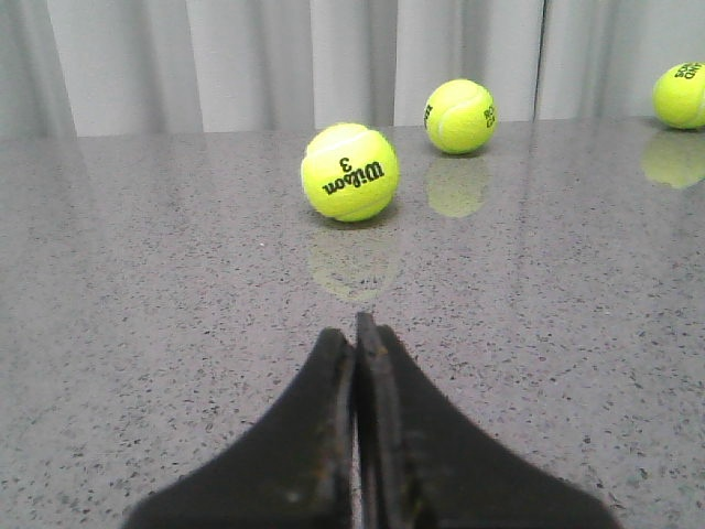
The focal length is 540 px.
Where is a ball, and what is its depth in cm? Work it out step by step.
Location: (350, 164)
Endpoints: (301, 172), (399, 172)
Size in the image = 399 - 301 = 98 px
Physical size ~ 6.8 cm
Depth = focal length * physical size / size in the image = 540 * 6.8 / 98 = 37.5 cm
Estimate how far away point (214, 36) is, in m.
0.62
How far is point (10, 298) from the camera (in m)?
0.32
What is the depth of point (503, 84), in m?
0.64
